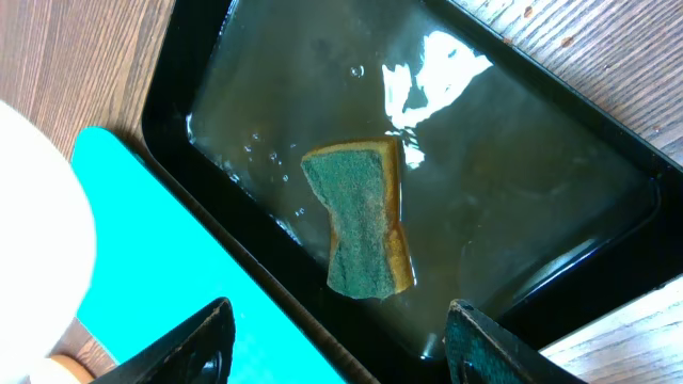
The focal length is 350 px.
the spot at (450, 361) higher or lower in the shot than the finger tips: Lower.
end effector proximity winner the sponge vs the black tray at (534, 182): The sponge.
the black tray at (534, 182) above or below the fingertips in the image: Above.
